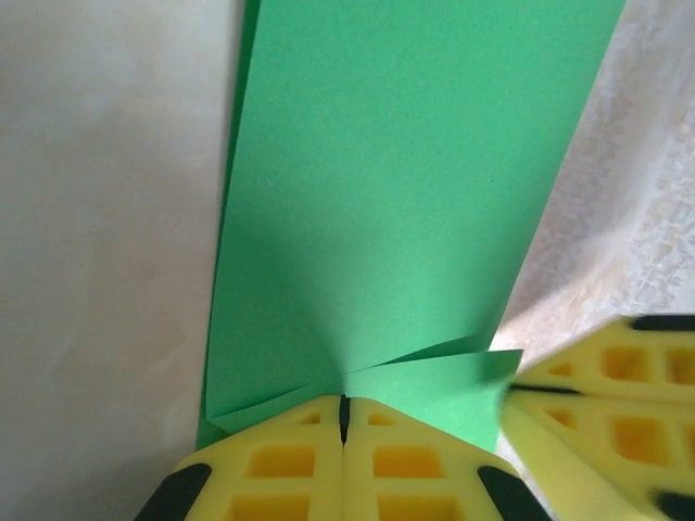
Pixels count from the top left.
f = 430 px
The surface at (599,226) appears at a camera distance of 16 centimetres.
Between the surface at (494,94) and the surface at (177,448), the distance is 9 centimetres.
Given the surface at (204,419) and the surface at (624,395), the farther one from the lens is the surface at (624,395).
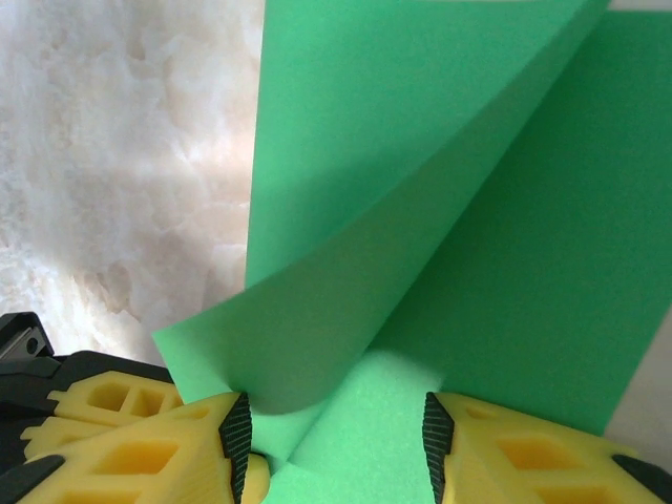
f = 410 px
The surface at (519,59) appears at a camera distance of 7 centimetres.
Between the surface at (264,374) and the surface at (172,474), the distance is 3 centimetres.
Given the surface at (188,209) and the surface at (432,222), the farther one from the lens is the surface at (188,209).
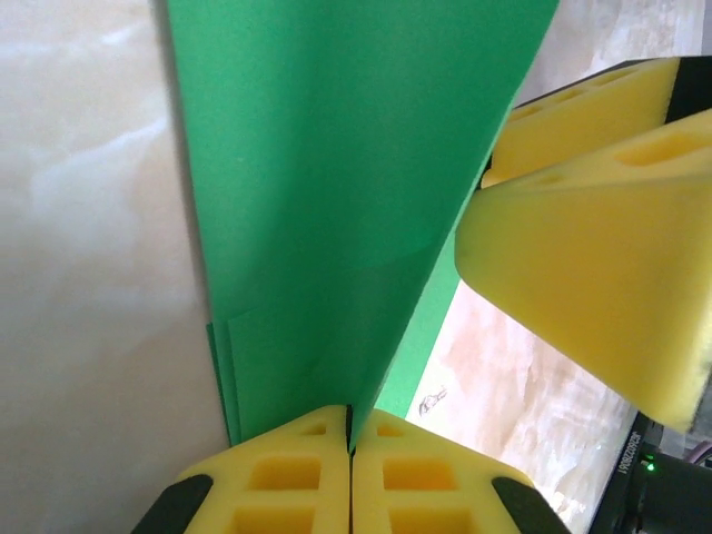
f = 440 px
The surface at (214,464) appears at a camera distance of 7 centimetres.
Between the surface at (392,112) and the surface at (206,48), the distance is 3 centimetres.
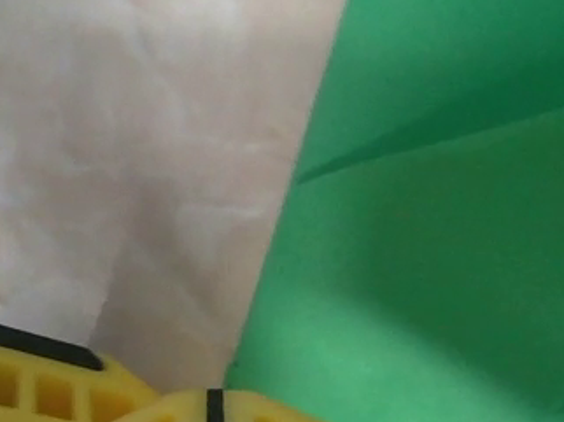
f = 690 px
The surface at (139,249) appears at a camera distance of 15 centimetres.
Between the surface at (74,62) and the surface at (405,198), the distance is 9 centimetres.
